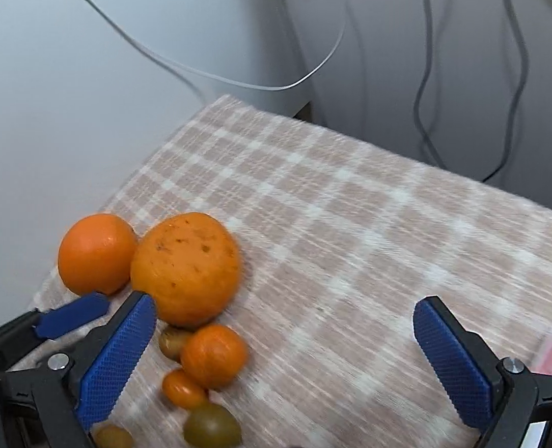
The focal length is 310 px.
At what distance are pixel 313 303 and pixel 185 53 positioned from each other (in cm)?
30.9

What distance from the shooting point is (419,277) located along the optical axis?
172 mm

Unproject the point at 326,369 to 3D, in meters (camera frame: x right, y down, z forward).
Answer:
(0.028, 0.082, 0.160)

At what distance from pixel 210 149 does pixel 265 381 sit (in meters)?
0.226

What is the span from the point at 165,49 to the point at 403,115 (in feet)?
1.090

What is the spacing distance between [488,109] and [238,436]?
410 mm

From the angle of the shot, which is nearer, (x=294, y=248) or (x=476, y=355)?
(x=476, y=355)

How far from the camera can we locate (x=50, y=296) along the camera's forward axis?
0.262 meters

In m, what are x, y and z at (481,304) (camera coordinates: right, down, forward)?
(0.118, 0.048, 0.148)

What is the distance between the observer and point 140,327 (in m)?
0.096

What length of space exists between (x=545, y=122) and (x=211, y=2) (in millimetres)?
427

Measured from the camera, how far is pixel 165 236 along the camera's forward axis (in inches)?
7.10

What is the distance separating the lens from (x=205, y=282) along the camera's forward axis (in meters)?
0.170

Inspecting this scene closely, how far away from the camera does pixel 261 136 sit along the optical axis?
29.1cm

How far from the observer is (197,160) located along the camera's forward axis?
0.995ft

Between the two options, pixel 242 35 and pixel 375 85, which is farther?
pixel 375 85

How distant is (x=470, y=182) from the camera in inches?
7.60

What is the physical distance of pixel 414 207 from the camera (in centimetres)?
19.7

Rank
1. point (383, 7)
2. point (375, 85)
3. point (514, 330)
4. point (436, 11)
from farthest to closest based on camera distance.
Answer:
point (375, 85) → point (383, 7) → point (436, 11) → point (514, 330)

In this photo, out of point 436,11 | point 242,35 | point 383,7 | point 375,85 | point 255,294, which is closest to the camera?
point 255,294

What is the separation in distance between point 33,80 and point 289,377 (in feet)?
1.070

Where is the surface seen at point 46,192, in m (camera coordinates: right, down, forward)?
(-0.240, -0.029, 0.262)

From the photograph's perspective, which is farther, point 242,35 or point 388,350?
point 242,35
